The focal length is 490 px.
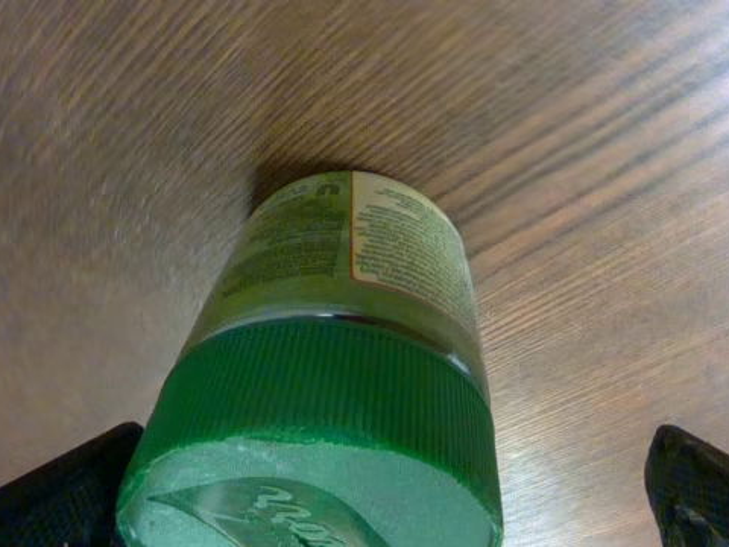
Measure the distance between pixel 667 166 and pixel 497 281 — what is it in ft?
0.184

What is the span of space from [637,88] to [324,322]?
0.309 ft

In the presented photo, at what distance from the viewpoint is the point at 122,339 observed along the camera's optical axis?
0.180 meters

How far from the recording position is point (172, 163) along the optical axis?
13.7 centimetres

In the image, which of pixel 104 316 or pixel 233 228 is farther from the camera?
pixel 104 316

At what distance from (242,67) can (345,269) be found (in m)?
0.060

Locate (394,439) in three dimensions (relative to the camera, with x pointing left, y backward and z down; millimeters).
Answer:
(-4, -71, 24)

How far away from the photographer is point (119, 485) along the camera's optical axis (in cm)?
8.6

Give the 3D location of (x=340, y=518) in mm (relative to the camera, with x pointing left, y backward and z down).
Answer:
(4, -77, 38)

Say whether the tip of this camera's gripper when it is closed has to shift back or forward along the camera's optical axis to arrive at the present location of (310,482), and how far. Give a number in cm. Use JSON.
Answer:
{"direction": "back", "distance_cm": 2.2}

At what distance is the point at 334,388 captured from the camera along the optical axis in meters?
0.075

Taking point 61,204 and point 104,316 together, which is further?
point 104,316

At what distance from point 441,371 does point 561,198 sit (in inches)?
2.87

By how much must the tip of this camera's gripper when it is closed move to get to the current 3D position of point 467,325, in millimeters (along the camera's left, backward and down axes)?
(-16, -9, -23)

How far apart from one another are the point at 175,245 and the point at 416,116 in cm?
8.3

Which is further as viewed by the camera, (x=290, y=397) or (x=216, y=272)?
(x=216, y=272)

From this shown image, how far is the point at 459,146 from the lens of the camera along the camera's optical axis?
0.127 m

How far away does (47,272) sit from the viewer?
164 millimetres

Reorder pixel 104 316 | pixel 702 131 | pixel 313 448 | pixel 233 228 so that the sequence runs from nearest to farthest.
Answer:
pixel 313 448 < pixel 702 131 < pixel 233 228 < pixel 104 316

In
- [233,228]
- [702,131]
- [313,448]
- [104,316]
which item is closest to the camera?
[313,448]

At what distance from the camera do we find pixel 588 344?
16.4 centimetres

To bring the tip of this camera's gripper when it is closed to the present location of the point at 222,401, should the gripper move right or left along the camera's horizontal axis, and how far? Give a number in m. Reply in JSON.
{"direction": "left", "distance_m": 0.027}

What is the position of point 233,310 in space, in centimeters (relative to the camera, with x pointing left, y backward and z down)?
(2.4, -9.4, 0.7)

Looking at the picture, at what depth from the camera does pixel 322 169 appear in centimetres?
13.4

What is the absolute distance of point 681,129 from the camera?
119mm

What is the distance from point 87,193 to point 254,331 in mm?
90

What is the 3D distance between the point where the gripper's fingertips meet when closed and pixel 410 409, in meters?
0.023
